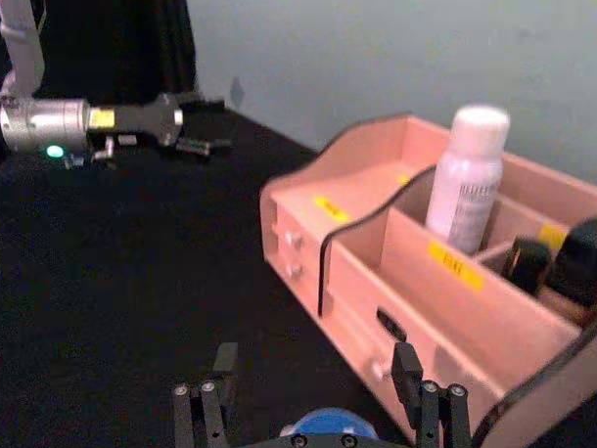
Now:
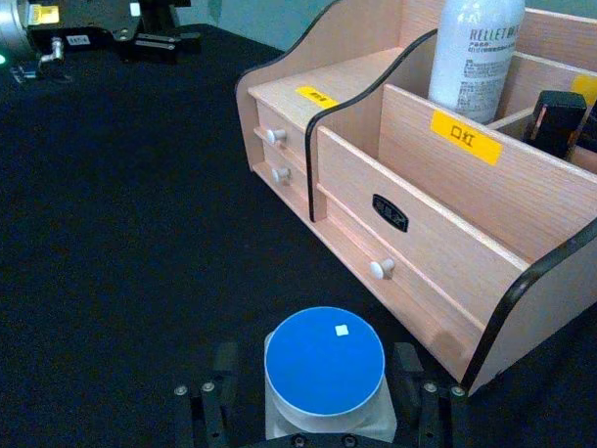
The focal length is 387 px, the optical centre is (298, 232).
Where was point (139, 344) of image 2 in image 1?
[160, 426]
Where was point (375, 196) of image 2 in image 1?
[379, 309]
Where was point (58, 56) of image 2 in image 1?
[109, 154]
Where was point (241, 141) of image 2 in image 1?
[256, 229]
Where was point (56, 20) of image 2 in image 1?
[111, 123]
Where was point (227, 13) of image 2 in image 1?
[248, 102]
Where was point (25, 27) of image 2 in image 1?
[86, 130]
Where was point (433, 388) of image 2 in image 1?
on the gripper
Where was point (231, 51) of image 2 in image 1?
[249, 137]
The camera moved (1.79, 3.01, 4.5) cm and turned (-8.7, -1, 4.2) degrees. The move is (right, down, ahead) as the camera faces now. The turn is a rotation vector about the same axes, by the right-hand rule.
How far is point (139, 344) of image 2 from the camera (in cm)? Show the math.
In image 1: (160, 426)
Lens distortion: small
Without the rotation = (160, 426) rotated by (8.7, 1, -4.2) degrees = (187, 365)
Disparity in x = 187 - 139 = 48 px
Pixels from centre = 187 - 298 = -111 px
Depth = (focal length * move right - pixels from centre * move ahead) / disparity = (387 * 1.79 - (-111) * 4.5) / 48 = (692.73 - (-499.5)) / 48 = 1192.23 / 48 = 24.8 cm
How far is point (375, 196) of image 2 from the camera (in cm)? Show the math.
In image 1: (379, 309)
Lens distortion: small
Without the rotation = (379, 309) rotated by (8.7, 1, -4.2) degrees = (388, 243)
Disparity in y = 243 - 196 = 47 px
Pixels from centre = 243 - 232 = 11 px
Depth = (focal length * move down - pixels from centre * move ahead) / disparity = (387 * 3.01 - 11 * 4.5) / 47 = (1164.87 - 49.5) / 47 = 1115.37 / 47 = 23.7 cm
